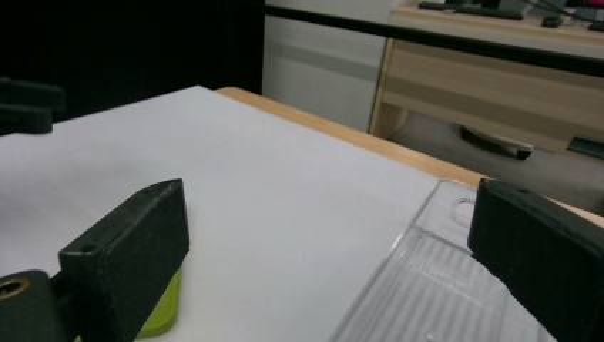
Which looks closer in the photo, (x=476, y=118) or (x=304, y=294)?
(x=304, y=294)

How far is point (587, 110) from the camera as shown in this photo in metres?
1.109

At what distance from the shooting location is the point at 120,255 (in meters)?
0.063

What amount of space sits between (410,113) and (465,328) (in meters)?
2.206

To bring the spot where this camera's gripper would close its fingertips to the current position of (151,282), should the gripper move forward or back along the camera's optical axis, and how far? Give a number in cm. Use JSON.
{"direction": "back", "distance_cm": 3.8}

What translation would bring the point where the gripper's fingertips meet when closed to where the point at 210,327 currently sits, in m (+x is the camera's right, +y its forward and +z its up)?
(-0.082, 0.135, -0.117)

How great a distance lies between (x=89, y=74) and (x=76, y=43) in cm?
12.4

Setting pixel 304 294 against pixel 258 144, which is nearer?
pixel 304 294

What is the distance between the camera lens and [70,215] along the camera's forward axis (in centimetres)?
33.6

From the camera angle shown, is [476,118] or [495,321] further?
[476,118]

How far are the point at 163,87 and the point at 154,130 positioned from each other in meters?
1.171

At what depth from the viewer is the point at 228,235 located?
13.06 inches

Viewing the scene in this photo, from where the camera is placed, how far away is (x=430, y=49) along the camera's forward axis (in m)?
1.333

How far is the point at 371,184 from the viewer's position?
43.2 cm

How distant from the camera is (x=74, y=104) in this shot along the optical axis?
1.246 m

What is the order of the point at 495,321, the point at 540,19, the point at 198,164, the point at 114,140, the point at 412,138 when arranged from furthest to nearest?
the point at 412,138 → the point at 540,19 → the point at 114,140 → the point at 198,164 → the point at 495,321

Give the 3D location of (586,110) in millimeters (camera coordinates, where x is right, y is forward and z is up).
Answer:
(1035, 1110, 220)

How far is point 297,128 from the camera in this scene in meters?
0.560

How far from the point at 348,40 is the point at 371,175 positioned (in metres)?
1.252

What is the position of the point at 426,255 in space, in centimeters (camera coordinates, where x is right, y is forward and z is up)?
(13.4, 32.6, -8.9)

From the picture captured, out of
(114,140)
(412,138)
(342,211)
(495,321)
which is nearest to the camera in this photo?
(495,321)

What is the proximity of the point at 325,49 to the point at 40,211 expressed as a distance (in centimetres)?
149.5

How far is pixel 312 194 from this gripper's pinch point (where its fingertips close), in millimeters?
292

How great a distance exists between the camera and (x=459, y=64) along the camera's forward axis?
1292mm

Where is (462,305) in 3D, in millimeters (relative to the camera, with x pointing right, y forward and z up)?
(147, 279, -122)

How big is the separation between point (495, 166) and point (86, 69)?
6.801 feet

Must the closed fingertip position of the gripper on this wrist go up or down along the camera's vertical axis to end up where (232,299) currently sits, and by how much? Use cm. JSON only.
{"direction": "down", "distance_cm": 10.4}
